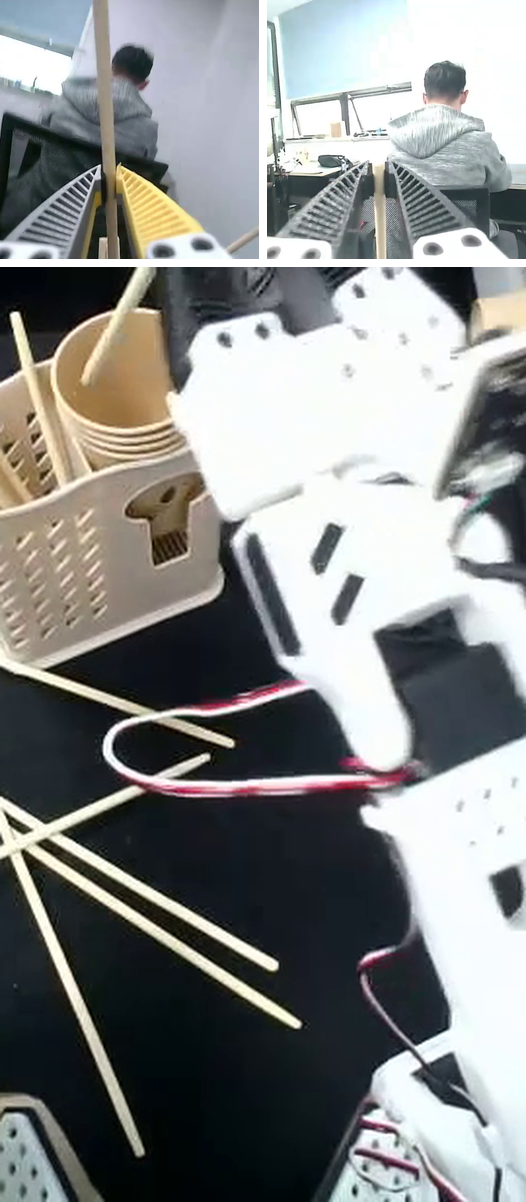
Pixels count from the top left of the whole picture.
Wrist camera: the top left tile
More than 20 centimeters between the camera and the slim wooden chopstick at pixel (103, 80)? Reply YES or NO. NO.
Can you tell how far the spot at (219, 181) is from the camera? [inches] That's 61.7 inches.
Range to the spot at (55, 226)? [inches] Approximately 3.4 inches.
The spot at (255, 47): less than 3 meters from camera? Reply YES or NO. YES.
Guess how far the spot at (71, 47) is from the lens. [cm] I'd estimate 231.0 centimeters.
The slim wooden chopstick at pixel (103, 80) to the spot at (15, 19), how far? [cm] They're about 256.6 centimeters apart.
